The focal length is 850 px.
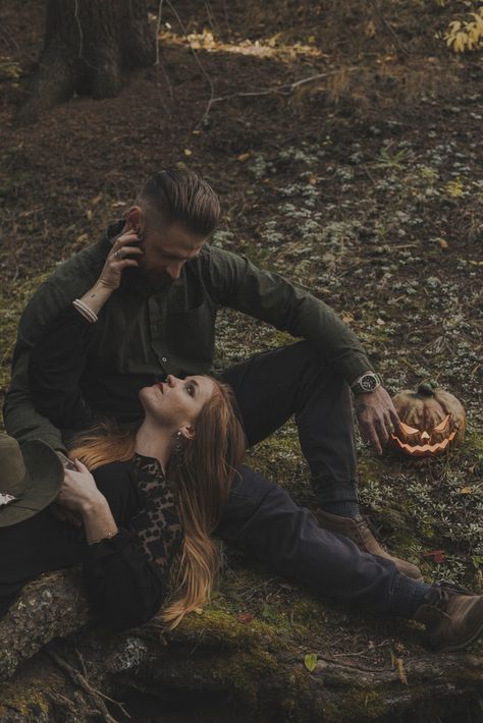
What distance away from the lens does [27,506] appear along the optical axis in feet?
10.5

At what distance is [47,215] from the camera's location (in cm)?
757

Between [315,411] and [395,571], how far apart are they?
2.81ft

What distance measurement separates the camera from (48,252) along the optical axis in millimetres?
7156

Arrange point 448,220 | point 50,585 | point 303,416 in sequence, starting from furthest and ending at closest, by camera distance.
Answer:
point 448,220 → point 303,416 → point 50,585

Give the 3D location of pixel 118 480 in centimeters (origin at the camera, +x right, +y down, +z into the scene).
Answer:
(-53, 51, 365)

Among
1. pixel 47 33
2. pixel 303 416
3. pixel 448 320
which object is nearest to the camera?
pixel 303 416

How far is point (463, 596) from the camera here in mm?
3623

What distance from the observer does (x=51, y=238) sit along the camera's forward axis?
7.32 metres

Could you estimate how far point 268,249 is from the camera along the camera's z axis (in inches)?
268

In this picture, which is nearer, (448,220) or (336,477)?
(336,477)

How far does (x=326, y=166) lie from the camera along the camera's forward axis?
778 cm

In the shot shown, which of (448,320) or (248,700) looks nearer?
(248,700)

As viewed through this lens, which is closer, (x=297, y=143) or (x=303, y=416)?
(x=303, y=416)

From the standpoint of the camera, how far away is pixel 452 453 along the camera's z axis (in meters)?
4.75

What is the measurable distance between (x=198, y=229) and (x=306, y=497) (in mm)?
1562

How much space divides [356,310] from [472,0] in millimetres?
5493

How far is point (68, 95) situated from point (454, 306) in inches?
197

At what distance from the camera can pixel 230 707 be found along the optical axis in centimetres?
374

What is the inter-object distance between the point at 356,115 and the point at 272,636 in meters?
5.93

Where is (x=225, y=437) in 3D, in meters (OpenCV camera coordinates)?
(-0.07, 0.34, 3.86)

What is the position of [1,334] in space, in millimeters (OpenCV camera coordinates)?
(-1718, -193, 6086)

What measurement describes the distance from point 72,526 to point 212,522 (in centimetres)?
69
